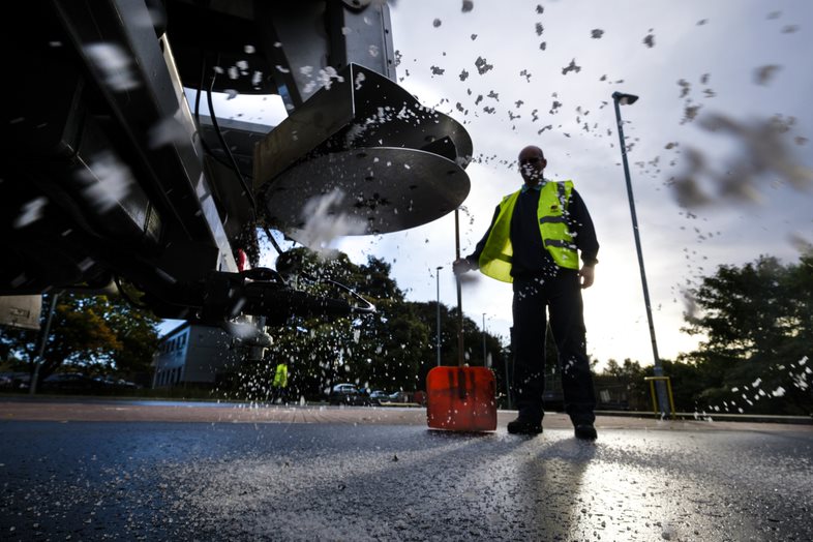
**The man standing located at column 542, row 287 to the dark work trousers located at column 565, row 339, how far? Round it.**
Straight line: 0.4m.

**Give the depth of the black cable located at column 227, row 147 relative to the camera. Round it.**
Close to 2.1m.

**Is the dark work trousers or is the spot at column 193, row 211 the farther one from the camera?**
The dark work trousers is farther.

